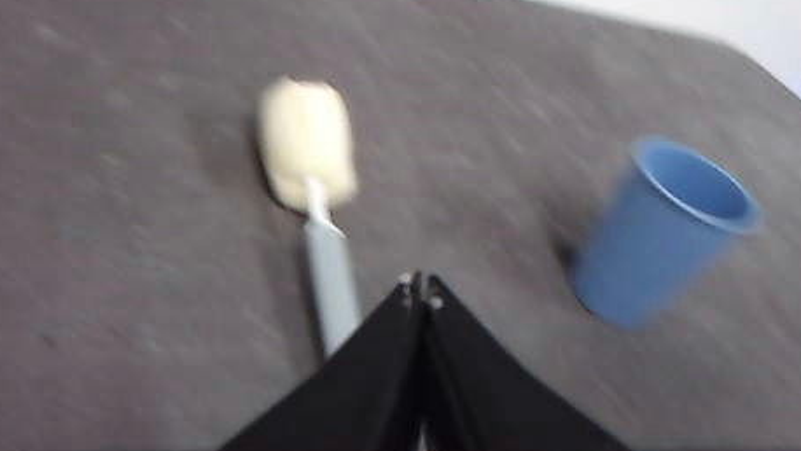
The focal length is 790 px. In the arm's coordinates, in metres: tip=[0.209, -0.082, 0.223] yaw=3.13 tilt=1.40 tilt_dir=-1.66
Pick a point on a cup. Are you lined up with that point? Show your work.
Cup: at (661, 231)
Going straight down, the gripper lands: below the picture
Offset right in the picture ≈ 0.207 m
Offset up in the picture ≈ 0.274 m
Picture right, in the arm's axes = (cos(yaw), sin(yaw)) = (cos(3.13), sin(3.13)) = (-1.000, 0.012)
Picture up, in the arm's axes = (-sin(yaw), cos(yaw)) = (-0.012, -1.000)
Move = offset right * picture right + offset up * picture up = 0.207 * (-1.000, 0.012) + 0.274 * (-0.012, -1.000) = (-0.210, -0.272) m
Target = tip + move = (0.209, -0.082) + (-0.210, -0.272) = (-0.001, -0.354) m
Length of the move = sqrt((-0.210)^2 + (-0.272)^2) = 0.344 m
Lined up (within 0.02 m)? 0.344 >= 0.02, so no
